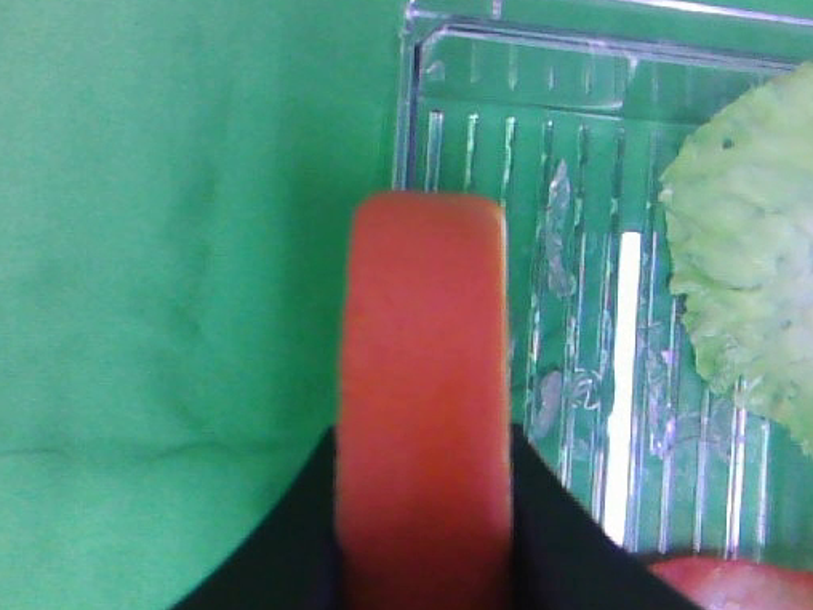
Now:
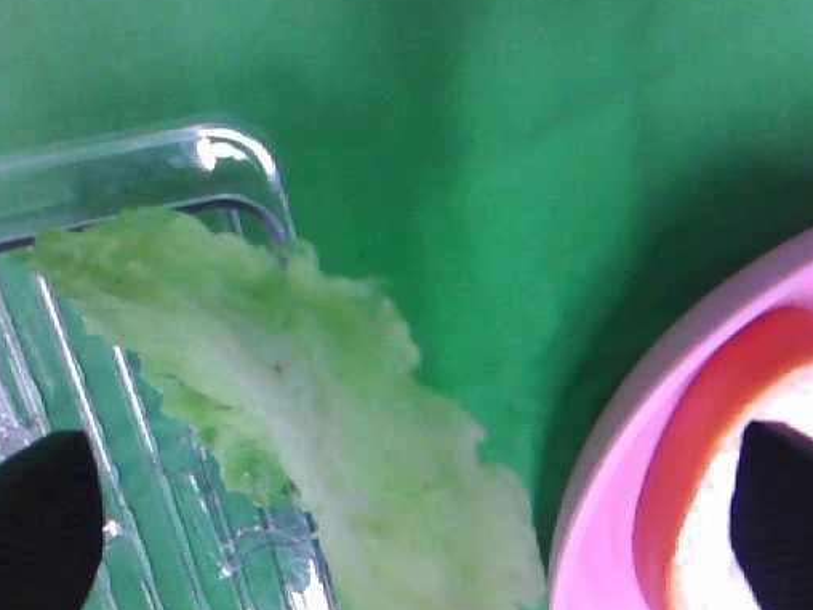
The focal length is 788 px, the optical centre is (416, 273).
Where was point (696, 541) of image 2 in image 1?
out of view
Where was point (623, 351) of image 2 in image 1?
out of view
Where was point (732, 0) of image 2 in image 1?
out of view
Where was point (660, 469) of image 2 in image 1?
out of view
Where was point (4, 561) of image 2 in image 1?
on the gripper
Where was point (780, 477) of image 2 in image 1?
on the gripper
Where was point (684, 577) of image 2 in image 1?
out of view
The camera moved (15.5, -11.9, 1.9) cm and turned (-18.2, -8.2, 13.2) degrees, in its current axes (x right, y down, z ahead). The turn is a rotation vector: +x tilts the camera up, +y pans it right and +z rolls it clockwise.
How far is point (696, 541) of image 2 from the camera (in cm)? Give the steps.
Match in image 1: out of view, so can't triangulate
Depth ~ 18.8 cm
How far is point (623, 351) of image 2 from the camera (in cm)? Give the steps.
Match in image 1: out of view, so can't triangulate
Depth ~ 19.6 cm
